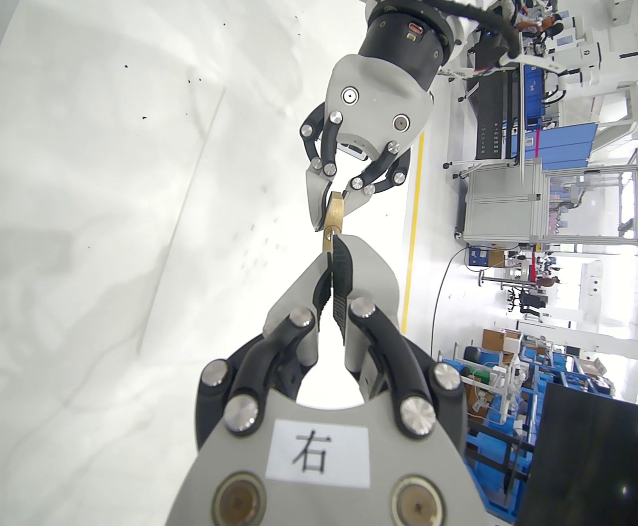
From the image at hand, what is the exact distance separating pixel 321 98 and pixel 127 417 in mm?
441

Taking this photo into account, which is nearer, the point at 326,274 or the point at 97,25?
the point at 326,274

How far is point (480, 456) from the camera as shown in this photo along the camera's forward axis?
5.744 ft

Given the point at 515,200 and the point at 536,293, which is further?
the point at 536,293

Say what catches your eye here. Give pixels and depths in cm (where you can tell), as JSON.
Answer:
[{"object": "small padlock", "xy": [336, 208], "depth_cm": 16.7}, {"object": "small brass-coloured key", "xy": [328, 243]}]

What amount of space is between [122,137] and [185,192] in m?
0.067

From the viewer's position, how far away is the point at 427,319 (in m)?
2.475

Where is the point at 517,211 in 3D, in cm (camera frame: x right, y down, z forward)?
(218.8, -47.1, 259.8)

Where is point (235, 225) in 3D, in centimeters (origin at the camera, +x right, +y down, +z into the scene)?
(-9.7, -3.1, 26.7)

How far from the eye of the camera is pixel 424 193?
226.0 cm

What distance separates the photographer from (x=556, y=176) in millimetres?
2437

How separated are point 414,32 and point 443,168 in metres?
2.826

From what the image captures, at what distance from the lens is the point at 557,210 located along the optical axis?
2433 millimetres

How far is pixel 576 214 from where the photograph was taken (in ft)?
7.606

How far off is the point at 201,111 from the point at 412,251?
214.1 cm

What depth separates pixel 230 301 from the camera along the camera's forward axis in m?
0.266

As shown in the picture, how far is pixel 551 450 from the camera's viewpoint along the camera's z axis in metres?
1.361
